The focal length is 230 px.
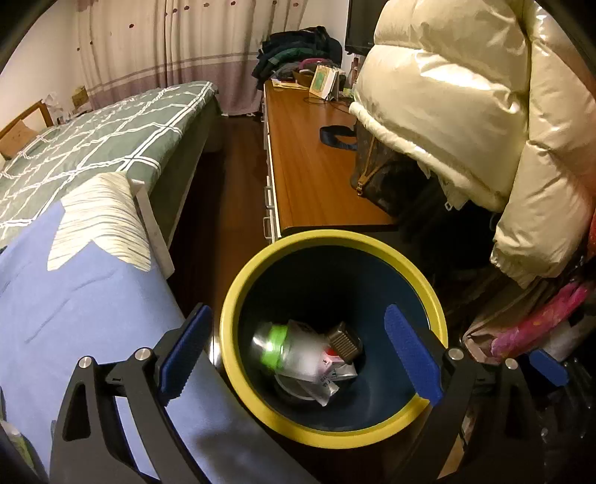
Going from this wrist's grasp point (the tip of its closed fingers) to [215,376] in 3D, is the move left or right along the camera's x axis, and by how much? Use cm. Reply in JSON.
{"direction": "left", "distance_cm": 5.9}

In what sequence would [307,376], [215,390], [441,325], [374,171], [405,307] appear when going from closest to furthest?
1. [215,390]
2. [441,325]
3. [405,307]
4. [307,376]
5. [374,171]

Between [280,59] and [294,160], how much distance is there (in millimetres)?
1561

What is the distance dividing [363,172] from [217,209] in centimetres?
112.2

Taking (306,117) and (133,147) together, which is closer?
(133,147)

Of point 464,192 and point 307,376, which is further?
point 307,376

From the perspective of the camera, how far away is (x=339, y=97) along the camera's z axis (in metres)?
1.21

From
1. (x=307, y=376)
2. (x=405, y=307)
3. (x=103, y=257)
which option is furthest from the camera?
(x=307, y=376)

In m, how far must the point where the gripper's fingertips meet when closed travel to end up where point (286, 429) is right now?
0.11

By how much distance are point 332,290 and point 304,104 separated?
107.2 centimetres

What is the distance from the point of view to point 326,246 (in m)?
0.28

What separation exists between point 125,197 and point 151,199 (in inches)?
21.38

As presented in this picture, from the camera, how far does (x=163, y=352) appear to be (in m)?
0.07

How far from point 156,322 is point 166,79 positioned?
2871 millimetres

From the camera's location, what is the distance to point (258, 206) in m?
1.46

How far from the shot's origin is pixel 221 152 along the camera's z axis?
6.180ft

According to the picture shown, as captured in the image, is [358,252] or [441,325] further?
[358,252]

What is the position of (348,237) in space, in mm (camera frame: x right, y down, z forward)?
(64, -10, 274)

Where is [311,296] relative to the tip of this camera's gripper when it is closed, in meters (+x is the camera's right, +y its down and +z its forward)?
(0.023, 0.041, 0.201)

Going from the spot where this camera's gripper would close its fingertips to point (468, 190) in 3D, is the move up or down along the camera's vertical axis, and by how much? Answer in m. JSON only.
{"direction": "up", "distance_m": 0.085}

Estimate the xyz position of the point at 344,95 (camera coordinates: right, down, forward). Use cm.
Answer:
(31.2, -96.1, 122.0)

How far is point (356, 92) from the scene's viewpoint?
0.974 ft

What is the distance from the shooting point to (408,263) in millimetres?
257

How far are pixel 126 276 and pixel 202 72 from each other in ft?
8.81

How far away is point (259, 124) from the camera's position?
2300 mm

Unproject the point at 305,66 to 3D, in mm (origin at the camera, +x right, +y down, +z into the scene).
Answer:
(69, -1305, 1293)

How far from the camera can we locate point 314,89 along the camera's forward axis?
1.18 m
